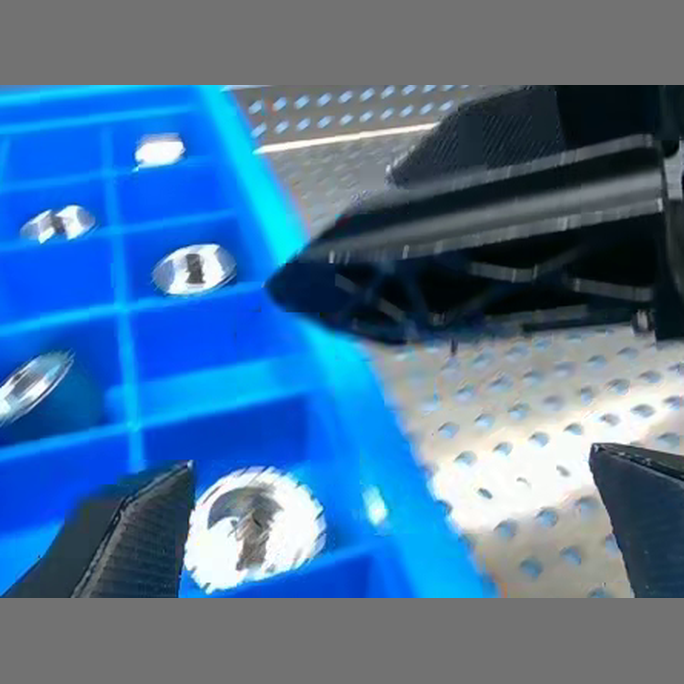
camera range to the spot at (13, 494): 16.8 centimetres.
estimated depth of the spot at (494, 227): 9.2 centimetres.
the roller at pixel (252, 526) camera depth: 16.6 centimetres.
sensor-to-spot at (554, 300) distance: 9.8 centimetres.
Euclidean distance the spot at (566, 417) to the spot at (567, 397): 1.2 centimetres.
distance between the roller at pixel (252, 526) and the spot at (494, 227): 11.1 centimetres.
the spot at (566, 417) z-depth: 24.2 centimetres.
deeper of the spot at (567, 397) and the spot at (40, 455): The spot at (567, 397).
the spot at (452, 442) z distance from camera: 22.9 centimetres.
